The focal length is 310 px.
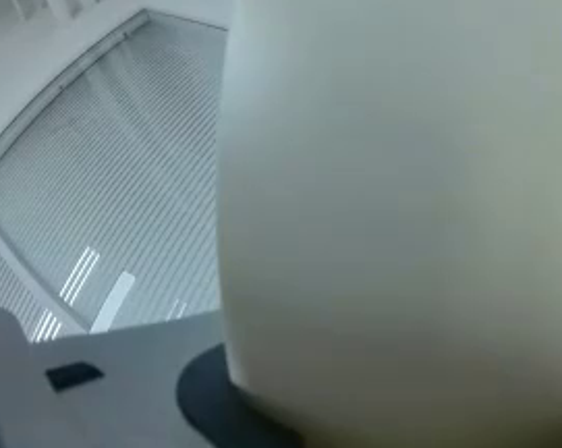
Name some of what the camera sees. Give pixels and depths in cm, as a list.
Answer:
- board (444,196): 5.1 cm

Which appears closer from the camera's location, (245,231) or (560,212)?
(560,212)

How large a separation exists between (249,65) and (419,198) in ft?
0.141

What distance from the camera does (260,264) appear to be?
73 mm

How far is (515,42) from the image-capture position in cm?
3.7

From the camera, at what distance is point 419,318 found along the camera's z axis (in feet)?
0.197

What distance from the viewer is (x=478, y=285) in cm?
5.3

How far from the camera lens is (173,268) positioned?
858 millimetres

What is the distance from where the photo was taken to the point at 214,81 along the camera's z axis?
1.108 m

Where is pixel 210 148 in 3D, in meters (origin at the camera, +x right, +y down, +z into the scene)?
(-0.215, -0.213, 0.987)

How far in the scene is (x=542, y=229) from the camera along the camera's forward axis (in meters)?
0.044

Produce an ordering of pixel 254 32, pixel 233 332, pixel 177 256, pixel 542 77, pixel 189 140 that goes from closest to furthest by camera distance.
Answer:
pixel 542 77 < pixel 254 32 < pixel 233 332 < pixel 177 256 < pixel 189 140

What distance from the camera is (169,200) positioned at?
36.93 inches

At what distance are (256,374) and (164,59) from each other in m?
1.398

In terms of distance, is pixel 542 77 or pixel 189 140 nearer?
pixel 542 77

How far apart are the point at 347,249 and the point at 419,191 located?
0.060ft

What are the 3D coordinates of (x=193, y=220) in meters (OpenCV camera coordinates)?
(-0.225, -0.004, 0.899)
